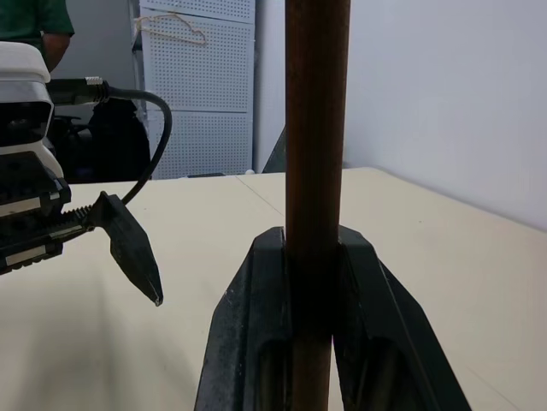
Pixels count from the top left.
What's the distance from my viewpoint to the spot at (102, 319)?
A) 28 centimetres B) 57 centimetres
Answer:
A)
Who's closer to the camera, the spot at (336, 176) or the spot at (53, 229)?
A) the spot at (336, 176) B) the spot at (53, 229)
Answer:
A)
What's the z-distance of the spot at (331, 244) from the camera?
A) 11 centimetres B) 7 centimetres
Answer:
B)
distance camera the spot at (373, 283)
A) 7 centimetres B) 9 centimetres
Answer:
A)
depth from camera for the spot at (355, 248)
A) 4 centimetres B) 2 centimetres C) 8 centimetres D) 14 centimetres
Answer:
C)
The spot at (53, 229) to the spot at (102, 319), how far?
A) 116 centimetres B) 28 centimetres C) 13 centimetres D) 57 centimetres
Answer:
C)
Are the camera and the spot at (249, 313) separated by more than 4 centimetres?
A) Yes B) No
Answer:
A)
